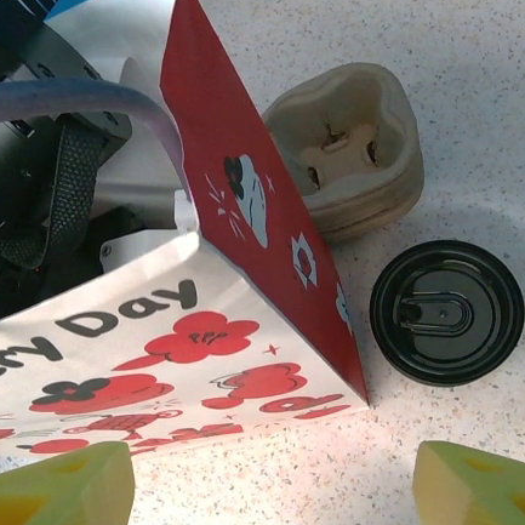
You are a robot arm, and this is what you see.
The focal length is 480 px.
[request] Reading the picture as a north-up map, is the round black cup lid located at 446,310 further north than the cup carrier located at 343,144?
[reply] no
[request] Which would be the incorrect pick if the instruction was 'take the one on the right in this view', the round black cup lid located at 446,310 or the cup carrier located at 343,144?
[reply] the cup carrier
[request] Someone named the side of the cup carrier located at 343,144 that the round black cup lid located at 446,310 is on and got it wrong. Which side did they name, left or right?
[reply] left
